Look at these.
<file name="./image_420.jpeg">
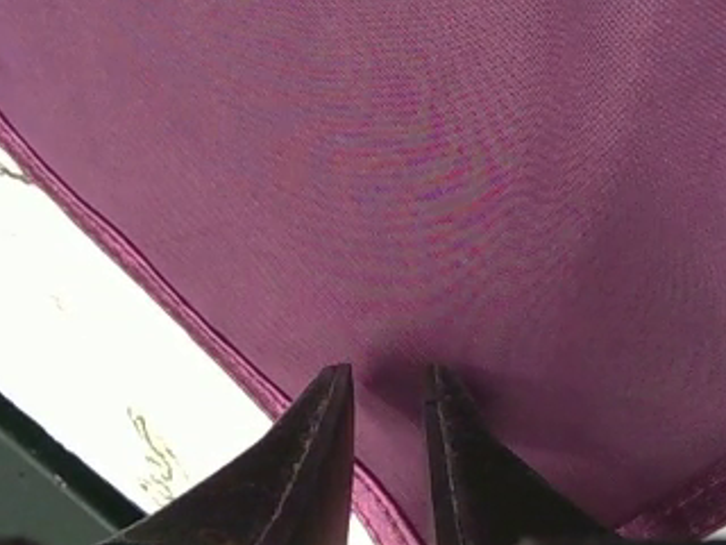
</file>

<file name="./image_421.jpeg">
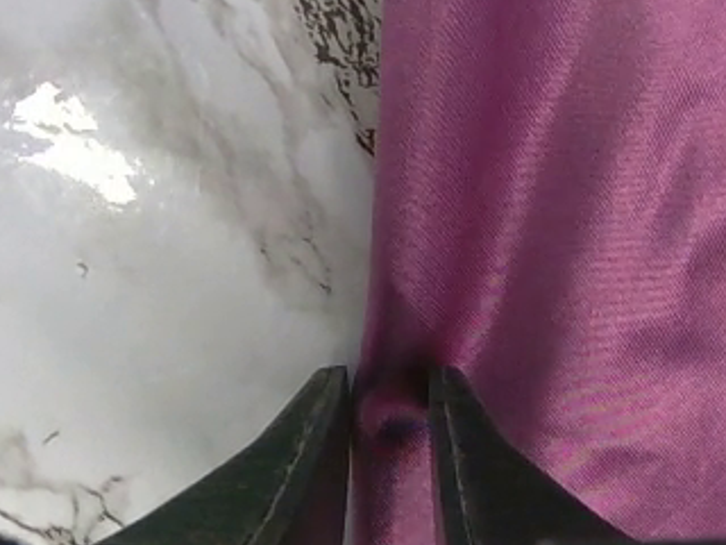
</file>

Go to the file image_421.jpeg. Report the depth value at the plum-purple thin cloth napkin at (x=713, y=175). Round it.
6 inches
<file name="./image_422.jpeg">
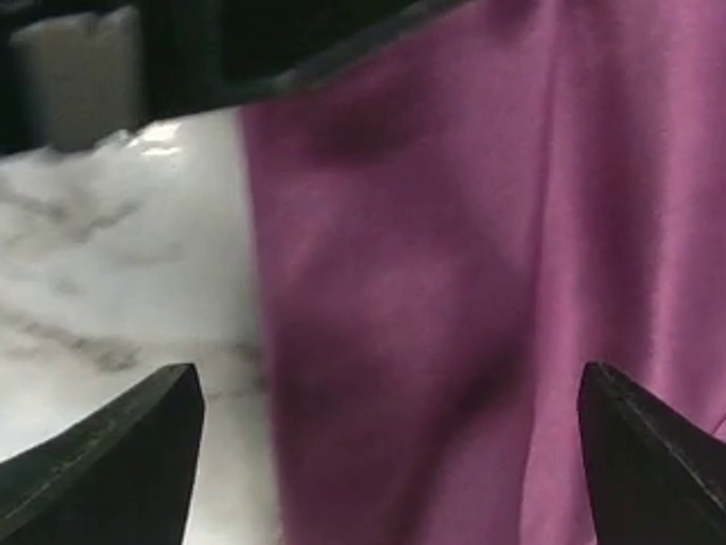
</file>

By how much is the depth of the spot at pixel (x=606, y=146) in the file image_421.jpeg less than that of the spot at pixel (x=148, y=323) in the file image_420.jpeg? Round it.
2 inches
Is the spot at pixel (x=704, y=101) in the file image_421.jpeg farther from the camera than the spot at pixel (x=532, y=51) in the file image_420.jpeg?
yes
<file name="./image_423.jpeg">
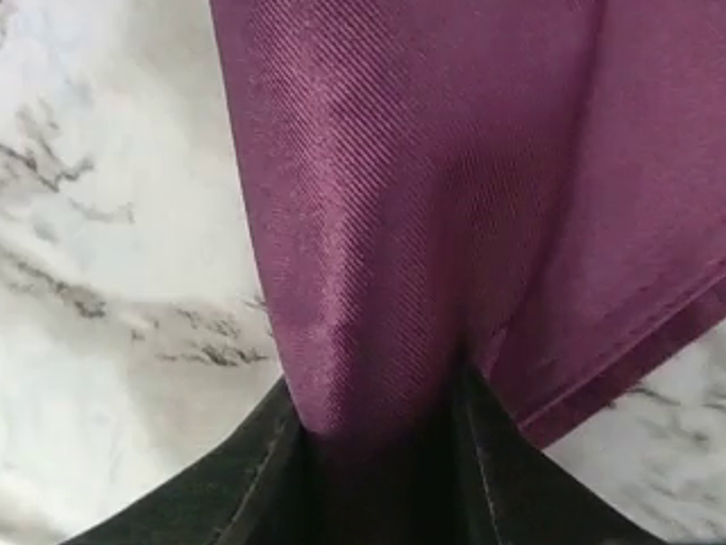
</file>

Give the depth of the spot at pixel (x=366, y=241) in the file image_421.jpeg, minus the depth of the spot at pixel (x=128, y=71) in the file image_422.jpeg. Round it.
3 inches
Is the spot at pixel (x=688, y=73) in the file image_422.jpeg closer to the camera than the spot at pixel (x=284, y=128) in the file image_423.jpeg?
no
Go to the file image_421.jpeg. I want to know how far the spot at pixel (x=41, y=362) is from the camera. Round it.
6 inches
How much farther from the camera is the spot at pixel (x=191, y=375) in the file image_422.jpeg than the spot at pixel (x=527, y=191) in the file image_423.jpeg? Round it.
1 inch
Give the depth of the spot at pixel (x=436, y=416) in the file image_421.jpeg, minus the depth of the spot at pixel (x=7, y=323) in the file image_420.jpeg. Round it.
-4 inches
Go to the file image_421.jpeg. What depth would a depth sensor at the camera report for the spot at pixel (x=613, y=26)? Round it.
5 inches
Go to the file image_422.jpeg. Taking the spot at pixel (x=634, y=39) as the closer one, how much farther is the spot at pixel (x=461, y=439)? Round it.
1 inch
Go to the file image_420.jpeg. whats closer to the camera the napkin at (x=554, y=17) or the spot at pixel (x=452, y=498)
the spot at pixel (x=452, y=498)
